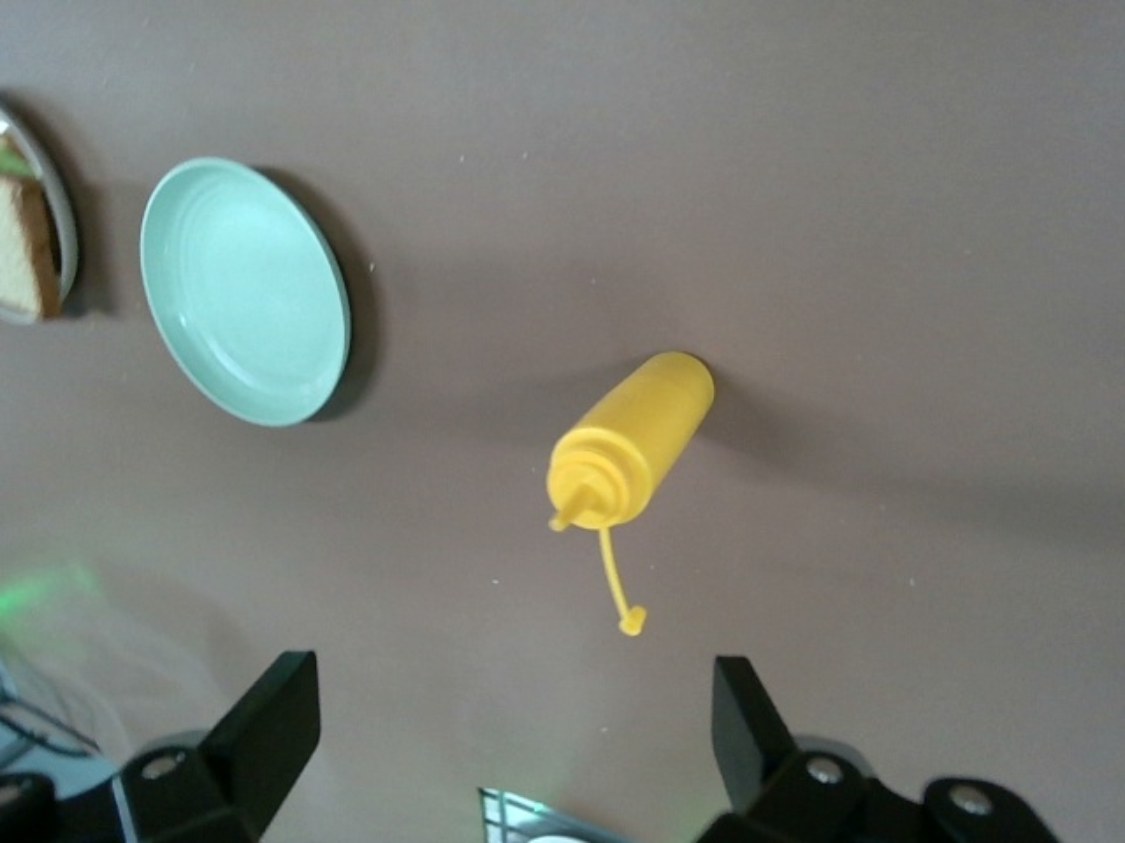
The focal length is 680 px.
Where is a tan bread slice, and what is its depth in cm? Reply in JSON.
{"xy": [29, 285], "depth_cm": 55.3}
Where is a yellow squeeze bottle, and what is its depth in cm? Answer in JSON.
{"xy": [610, 461], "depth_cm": 28.4}
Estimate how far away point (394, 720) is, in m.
0.66
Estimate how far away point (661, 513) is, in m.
0.45
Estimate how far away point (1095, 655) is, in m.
0.37
